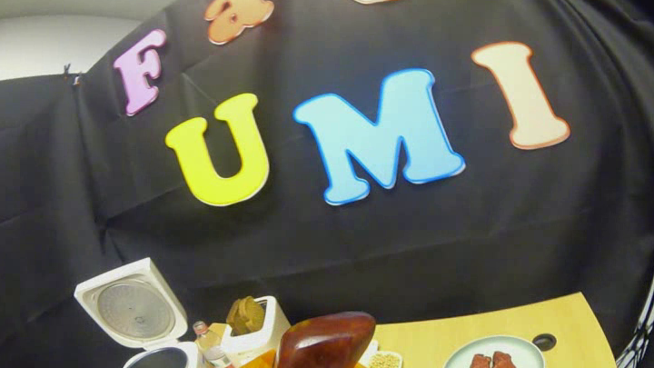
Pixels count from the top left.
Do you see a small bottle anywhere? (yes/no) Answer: Yes
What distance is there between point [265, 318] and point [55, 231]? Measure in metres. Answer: It's about 1.007 m.
